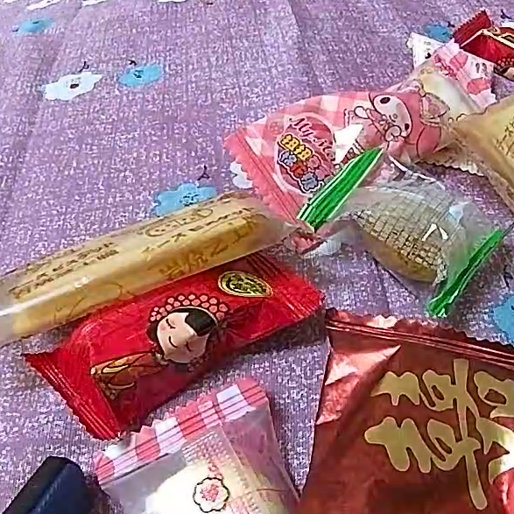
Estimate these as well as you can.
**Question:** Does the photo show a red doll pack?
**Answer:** Yes.

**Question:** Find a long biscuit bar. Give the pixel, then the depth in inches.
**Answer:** column 129, row 263, 4.9 in

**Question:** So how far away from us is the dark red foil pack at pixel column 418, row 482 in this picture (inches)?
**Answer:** 3.7

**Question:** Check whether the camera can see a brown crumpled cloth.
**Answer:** No.

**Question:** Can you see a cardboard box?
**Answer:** No.

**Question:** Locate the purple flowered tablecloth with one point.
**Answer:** column 164, row 52

